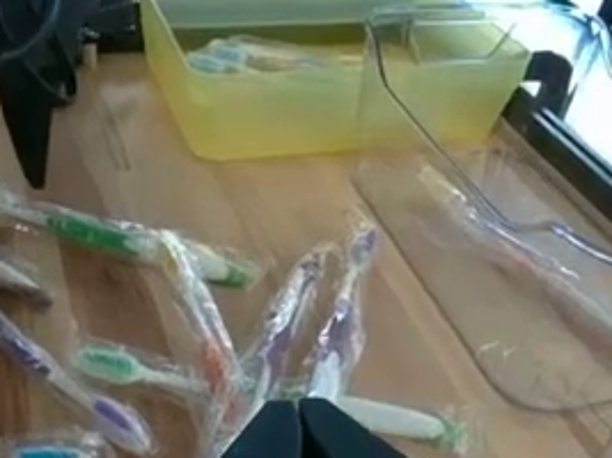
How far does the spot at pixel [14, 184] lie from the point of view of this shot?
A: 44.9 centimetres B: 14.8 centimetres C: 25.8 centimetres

A

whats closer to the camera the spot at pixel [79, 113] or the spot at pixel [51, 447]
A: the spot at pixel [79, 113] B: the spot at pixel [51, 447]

B

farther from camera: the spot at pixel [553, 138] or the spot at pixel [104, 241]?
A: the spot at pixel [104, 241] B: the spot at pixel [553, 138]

B

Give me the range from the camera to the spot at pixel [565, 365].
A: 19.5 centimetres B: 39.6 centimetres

B

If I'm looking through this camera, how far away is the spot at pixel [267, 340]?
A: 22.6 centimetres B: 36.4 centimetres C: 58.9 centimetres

B

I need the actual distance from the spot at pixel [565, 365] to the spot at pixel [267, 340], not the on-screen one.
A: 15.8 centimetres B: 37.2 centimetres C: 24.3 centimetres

A

